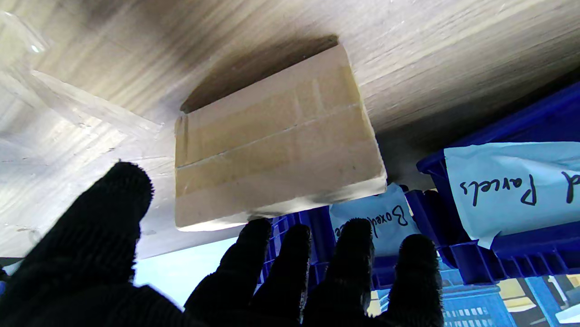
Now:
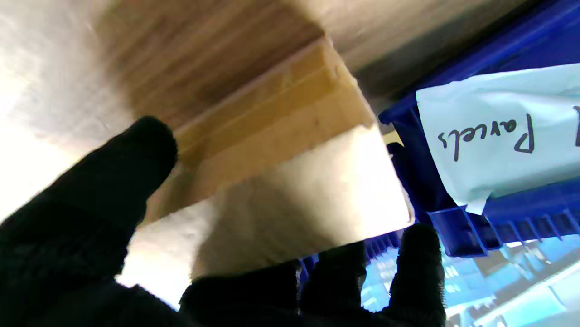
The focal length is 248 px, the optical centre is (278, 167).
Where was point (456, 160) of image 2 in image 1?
[474, 205]
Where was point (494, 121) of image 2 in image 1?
[505, 178]
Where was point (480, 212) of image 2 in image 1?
[489, 247]
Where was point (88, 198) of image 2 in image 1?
on the gripper
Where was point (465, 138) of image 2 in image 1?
[482, 188]
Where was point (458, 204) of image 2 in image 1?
[472, 239]
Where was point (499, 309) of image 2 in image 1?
out of view
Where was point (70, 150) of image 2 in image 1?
hidden
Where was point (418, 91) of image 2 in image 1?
[445, 149]
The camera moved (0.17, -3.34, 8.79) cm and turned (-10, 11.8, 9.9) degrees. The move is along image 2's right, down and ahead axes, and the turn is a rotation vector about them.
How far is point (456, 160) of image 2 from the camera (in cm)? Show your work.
In image 1: (474, 205)
Lens distortion: small
Corrected for the turn = (474, 205) rotated by (10, -11.8, -9.9) degrees = (401, 134)
Parallax in x = 401 − 456 = -55 px
Pixels from centre = 401 − 278 = 123 px
Depth = (focal length × move right − pixels from centre × move ahead) / parallax = (248 × 0.17 − 123 × 8.79) / (-55) = (42.16 − 1081.17) / (-55) = -1039.01 / (-55) = 18.9 cm
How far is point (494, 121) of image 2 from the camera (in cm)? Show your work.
In image 1: (505, 178)
Lens distortion: small
Corrected for the turn = (505, 178) rotated by (10, -11.8, -9.9) degrees = (424, 106)
Parallax in x = 424 − 494 = -70 px
Pixels from centre = 424 − 278 = 146 px
Depth = (focal length × move right − pixels from centre × move ahead) / parallax = (248 × 0.17 − 146 × 8.79) / (-70) = (42.16 − 1283.34) / (-70) = -1241.18 / (-70) = 17.7 cm
